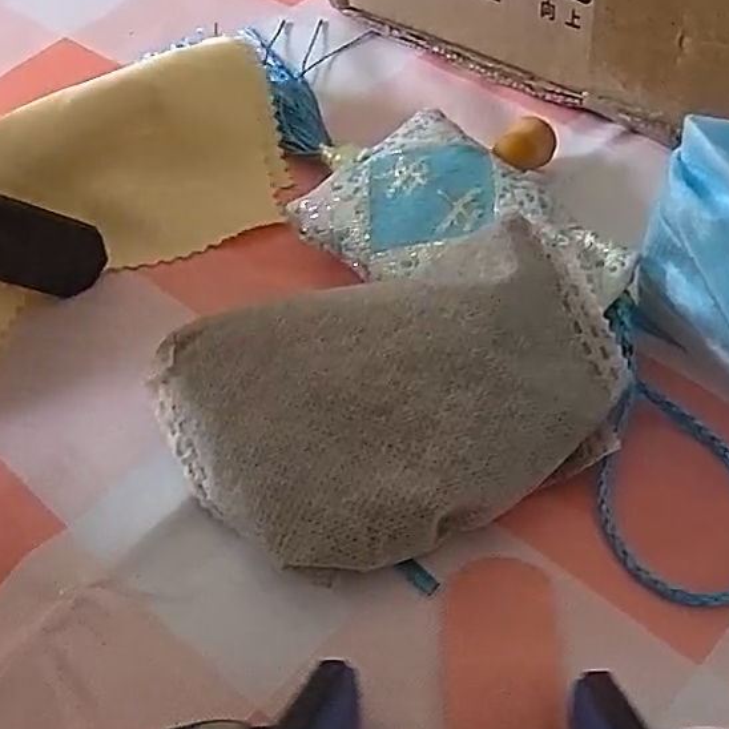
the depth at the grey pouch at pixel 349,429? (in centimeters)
The grey pouch at pixel 349,429 sits about 17.6 centimeters away.

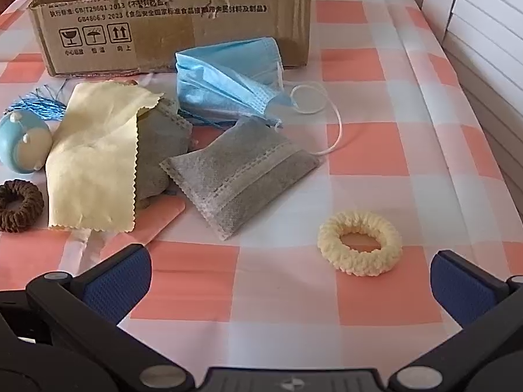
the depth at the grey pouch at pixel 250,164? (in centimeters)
The grey pouch at pixel 250,164 sits about 27.2 centimeters away.

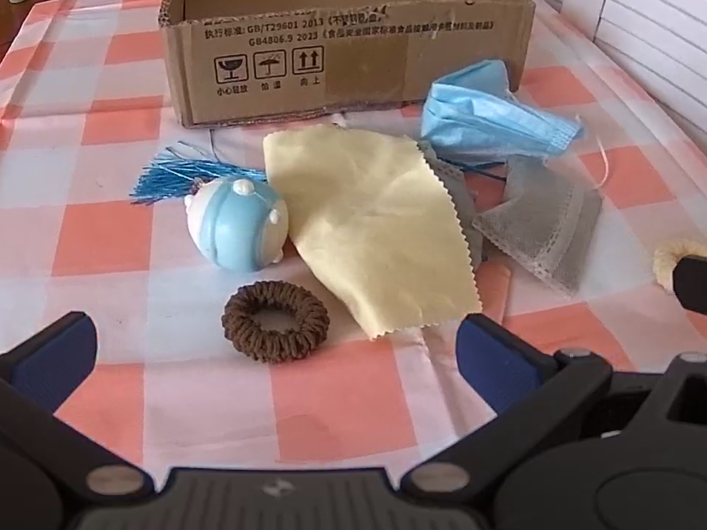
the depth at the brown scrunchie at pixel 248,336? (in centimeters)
The brown scrunchie at pixel 248,336 sits about 22.6 centimeters away.

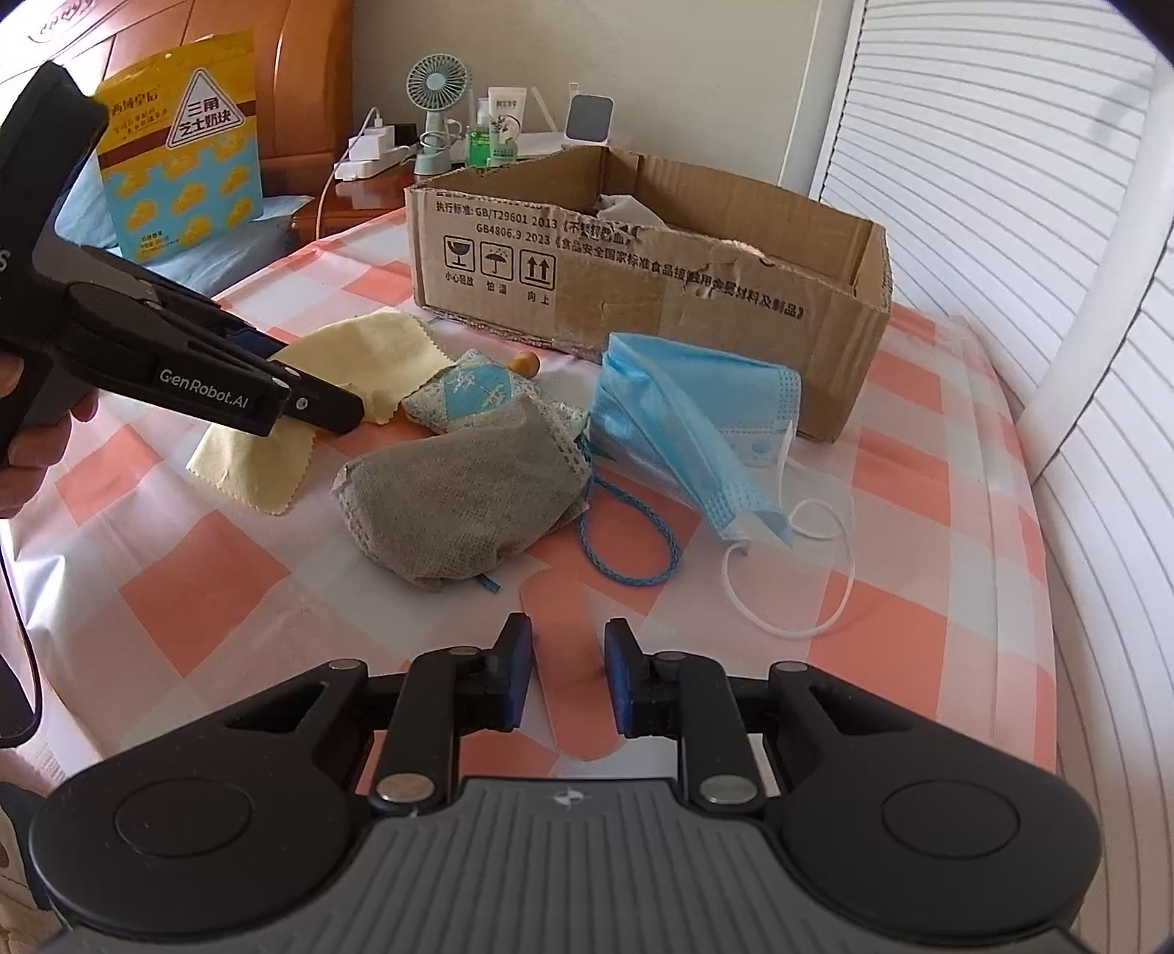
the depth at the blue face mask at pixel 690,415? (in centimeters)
The blue face mask at pixel 690,415 sits about 16.8 centimeters away.

